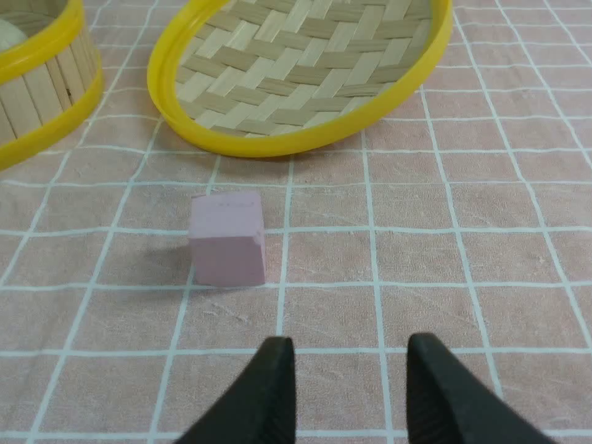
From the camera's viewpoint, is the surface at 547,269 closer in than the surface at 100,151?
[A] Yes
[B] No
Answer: [A] Yes
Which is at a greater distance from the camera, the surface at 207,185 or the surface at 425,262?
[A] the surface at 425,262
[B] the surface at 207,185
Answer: [B] the surface at 207,185
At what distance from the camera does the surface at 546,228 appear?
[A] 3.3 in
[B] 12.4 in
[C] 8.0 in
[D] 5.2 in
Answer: [B] 12.4 in
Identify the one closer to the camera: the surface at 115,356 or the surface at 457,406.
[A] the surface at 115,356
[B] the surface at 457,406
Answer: [B] the surface at 457,406
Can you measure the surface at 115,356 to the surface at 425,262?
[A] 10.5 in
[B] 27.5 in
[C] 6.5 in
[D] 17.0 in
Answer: [C] 6.5 in
